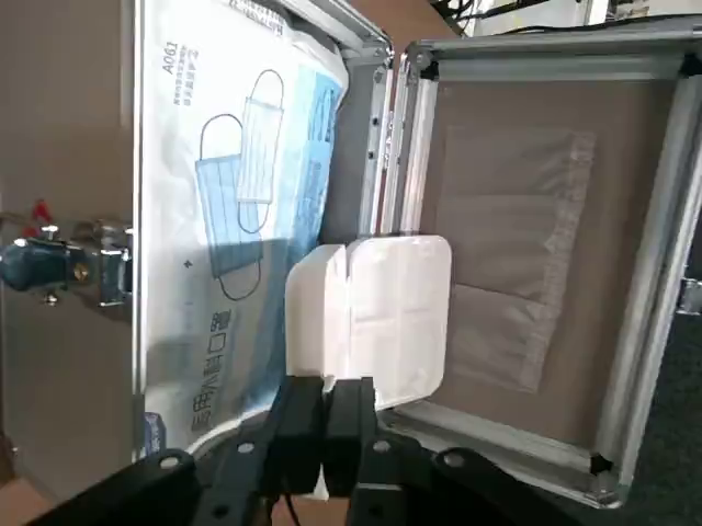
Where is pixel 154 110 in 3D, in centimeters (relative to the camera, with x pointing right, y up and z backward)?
(-7.6, 6.0, -16.0)

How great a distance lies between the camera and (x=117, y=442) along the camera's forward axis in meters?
0.15

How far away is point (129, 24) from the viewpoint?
0.413 ft

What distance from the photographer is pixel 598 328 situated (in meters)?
0.25

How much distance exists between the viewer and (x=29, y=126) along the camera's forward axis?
16.6 centimetres

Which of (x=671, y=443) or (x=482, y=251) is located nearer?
(x=482, y=251)

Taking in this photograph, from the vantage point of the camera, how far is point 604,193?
0.779 feet

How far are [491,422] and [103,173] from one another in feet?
0.88

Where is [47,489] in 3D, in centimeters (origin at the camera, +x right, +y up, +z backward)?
(-13.9, -10.1, -19.2)

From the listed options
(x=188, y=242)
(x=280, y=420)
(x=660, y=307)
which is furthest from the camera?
(x=660, y=307)

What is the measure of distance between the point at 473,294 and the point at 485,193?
6.5 cm

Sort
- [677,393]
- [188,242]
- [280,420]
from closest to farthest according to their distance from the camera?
1. [280,420]
2. [188,242]
3. [677,393]

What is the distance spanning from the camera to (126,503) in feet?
0.27

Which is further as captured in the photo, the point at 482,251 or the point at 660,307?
the point at 482,251

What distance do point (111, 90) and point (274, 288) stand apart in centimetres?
13.1

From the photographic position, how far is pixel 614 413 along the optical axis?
242 millimetres

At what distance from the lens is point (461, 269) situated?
0.28 metres

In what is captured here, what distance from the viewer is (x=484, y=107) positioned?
10.49 inches

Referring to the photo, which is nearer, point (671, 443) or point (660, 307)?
point (660, 307)

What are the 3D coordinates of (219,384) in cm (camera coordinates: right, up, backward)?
(-7.3, -6.3, -23.0)

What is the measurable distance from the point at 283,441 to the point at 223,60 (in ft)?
0.50

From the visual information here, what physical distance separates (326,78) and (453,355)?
19.4 cm

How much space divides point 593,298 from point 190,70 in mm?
238
